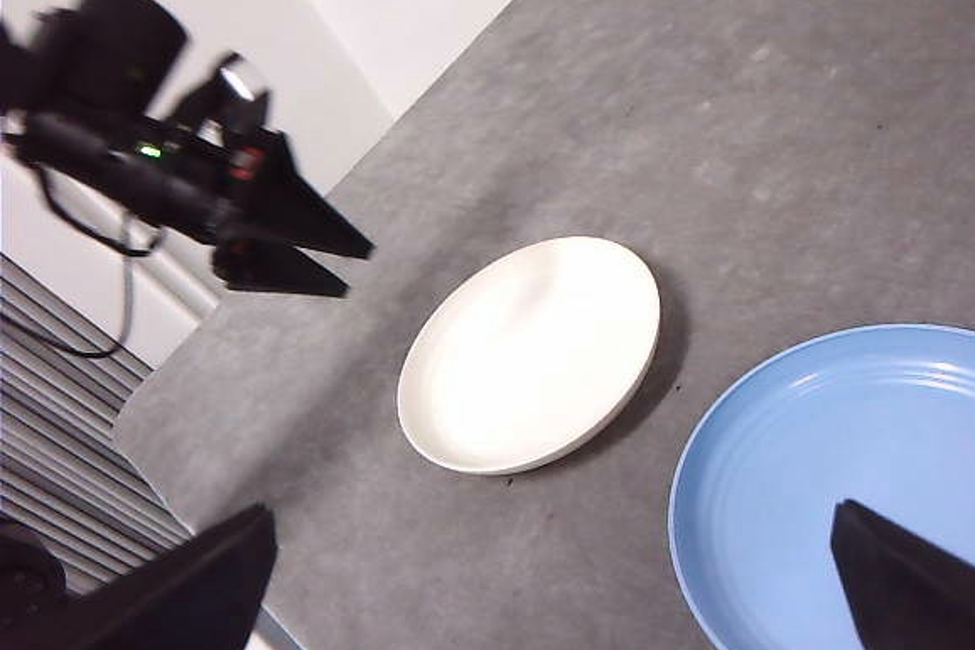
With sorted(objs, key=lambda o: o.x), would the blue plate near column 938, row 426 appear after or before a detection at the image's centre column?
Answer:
after
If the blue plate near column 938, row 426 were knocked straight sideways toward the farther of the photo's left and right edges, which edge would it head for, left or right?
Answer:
left
